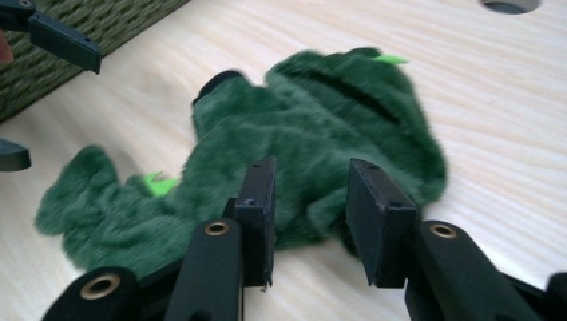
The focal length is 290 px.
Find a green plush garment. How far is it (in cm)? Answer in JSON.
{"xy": [328, 100], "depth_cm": 21.6}
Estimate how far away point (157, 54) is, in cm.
30.0
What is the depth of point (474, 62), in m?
0.233
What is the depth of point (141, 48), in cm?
30.9
